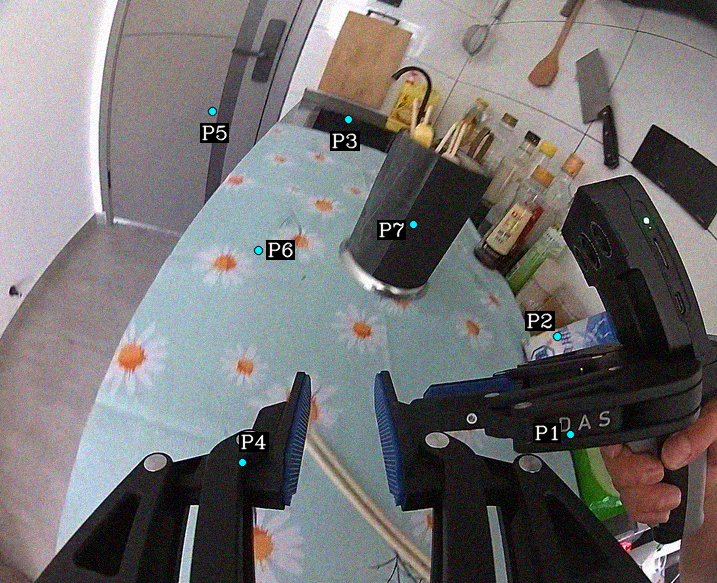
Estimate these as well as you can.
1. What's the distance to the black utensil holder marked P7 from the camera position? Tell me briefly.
29.3 cm, roughly.
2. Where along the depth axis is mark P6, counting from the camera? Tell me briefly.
Somewhere near 31.7 cm.
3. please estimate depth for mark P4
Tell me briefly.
Looks like 6.6 cm.
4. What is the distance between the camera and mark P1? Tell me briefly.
Roughly 8.0 cm from the viewpoint.
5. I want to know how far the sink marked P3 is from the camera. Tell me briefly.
Somewhere near 103.9 cm.
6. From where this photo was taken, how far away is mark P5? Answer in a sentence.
It's 105.4 cm away.
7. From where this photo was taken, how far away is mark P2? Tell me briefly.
Around 33.5 cm.
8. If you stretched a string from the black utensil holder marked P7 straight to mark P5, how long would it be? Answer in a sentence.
The distance is about 123.4 cm.
